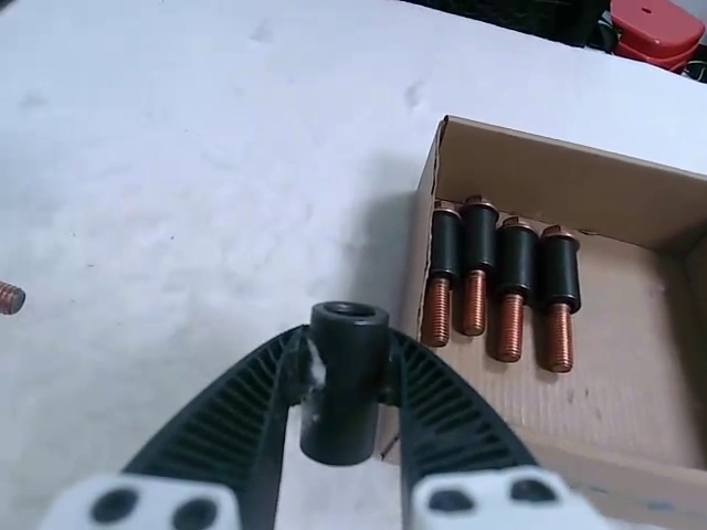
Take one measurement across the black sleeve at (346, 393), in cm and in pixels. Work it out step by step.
Actual span ≈ 4.1 cm
Opposite edges: (342, 465), (353, 303)
Span in the image = √((353 - 342)² + (465 - 303)²) = 162 px
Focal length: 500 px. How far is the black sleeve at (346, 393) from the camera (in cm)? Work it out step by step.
Depth = focal length × actual span / span in the image = 500 × 4.1 / 162 = 12.7 cm
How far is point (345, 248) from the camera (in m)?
0.242
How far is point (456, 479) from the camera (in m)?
0.079
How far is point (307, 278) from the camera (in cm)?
22.8
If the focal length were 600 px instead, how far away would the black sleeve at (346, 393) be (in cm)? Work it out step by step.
Depth = focal length × actual span / span in the image = 600 × 4.1 / 162 = 15.2 cm
